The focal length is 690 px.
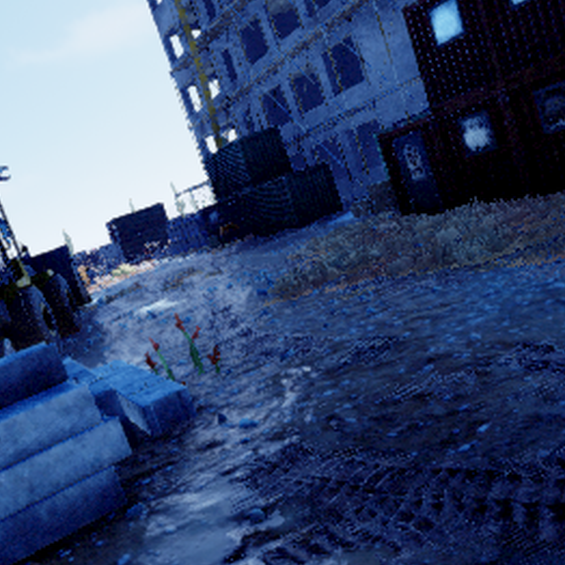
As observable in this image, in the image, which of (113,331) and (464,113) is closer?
(464,113)

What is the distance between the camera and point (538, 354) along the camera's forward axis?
6408 mm

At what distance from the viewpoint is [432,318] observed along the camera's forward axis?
8.82 meters

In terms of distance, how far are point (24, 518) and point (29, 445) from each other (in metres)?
0.61

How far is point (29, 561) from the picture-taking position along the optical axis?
17.8 ft

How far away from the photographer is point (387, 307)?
10.3m

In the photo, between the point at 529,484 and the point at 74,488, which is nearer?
the point at 529,484

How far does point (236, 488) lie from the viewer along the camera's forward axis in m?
5.58

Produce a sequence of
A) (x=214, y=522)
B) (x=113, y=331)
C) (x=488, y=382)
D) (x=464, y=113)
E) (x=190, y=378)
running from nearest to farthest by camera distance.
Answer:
1. (x=214, y=522)
2. (x=488, y=382)
3. (x=190, y=378)
4. (x=464, y=113)
5. (x=113, y=331)

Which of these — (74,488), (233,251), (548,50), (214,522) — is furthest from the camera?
(233,251)

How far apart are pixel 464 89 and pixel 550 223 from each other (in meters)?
5.76

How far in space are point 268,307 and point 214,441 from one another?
7.17 metres

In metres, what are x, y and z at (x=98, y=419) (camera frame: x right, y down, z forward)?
(-1.66, 1.24, 6.00)

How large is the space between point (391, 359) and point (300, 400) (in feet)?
3.77

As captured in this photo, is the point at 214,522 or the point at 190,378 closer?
the point at 214,522

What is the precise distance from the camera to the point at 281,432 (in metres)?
6.53

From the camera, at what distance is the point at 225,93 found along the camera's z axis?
46907 mm

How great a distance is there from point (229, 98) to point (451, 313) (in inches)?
1429

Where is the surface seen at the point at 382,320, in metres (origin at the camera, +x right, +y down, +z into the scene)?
(1.35, 0.56, 9.60)

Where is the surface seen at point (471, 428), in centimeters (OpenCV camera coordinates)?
(150, 120, 562)

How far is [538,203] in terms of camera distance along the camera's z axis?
46.0 feet

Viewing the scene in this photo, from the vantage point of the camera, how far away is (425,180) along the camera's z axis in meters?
19.1

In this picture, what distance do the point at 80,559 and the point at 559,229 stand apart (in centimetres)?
894
